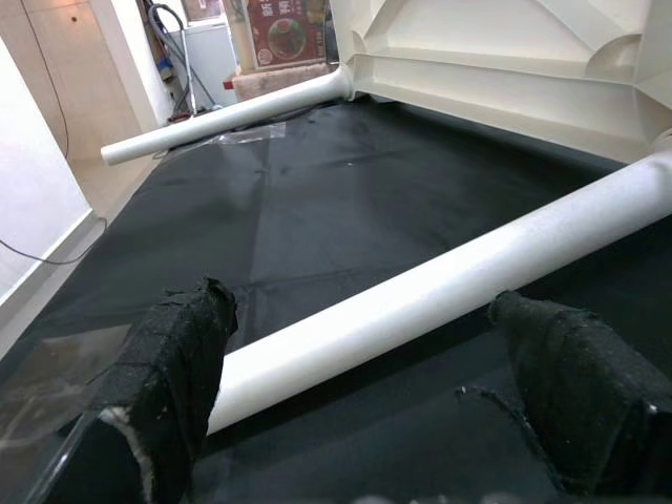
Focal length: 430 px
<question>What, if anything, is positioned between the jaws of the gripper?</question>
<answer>A white, tube-like leg.</answer>
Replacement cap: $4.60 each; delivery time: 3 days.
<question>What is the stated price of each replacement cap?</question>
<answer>$4.60 each.</answer>
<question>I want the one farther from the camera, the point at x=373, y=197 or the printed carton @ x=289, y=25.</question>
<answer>the printed carton @ x=289, y=25</answer>
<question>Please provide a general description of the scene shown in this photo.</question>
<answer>A piece of off-white plastic furniture lies tipped over on a black surface, with two long white legs extending from it. Two black, tape-wrapped gripper fingers are visible in the foreground. A red printed box, some cables and a pale wall can be seen in the background.</answer>
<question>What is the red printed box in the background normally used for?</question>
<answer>A box of this kind is normally used for packaging and holding goods.</answer>
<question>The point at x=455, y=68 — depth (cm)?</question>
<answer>45.6 cm</answer>
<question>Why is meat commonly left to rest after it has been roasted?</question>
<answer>Resting allows the meat to retain more of its juices when it is carved.</answer>
